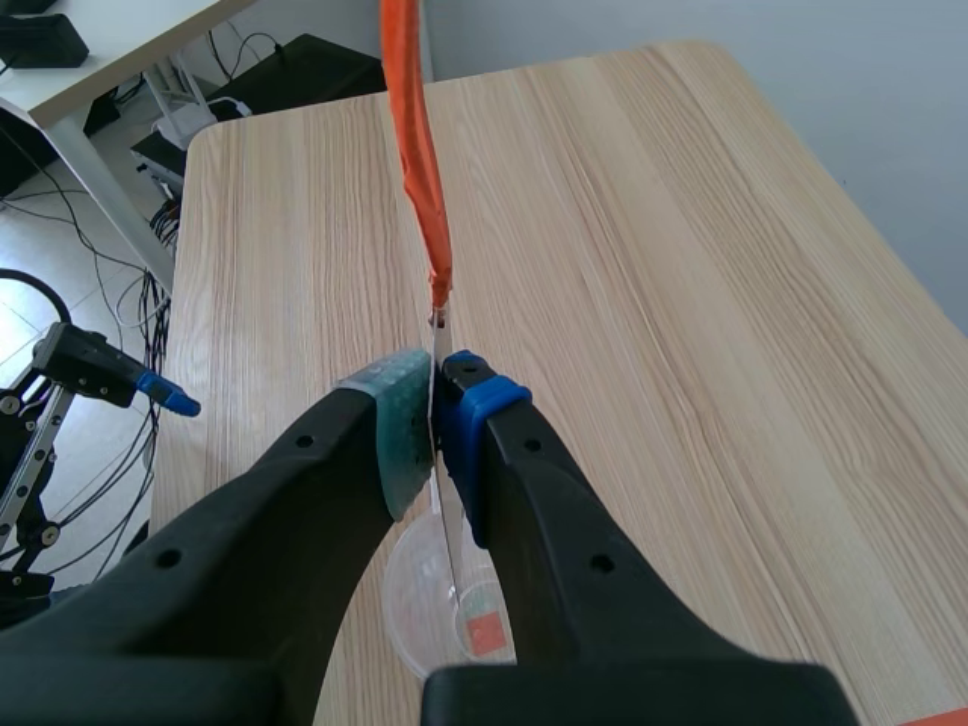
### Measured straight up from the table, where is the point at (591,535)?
0.313 m

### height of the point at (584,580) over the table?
0.317 m

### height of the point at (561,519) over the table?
0.311 m

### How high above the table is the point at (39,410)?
0.099 m

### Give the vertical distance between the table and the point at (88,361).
0.124 m

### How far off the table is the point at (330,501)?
0.300 m

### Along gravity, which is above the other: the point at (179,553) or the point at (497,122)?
the point at (179,553)

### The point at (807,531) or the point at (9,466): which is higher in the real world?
the point at (9,466)

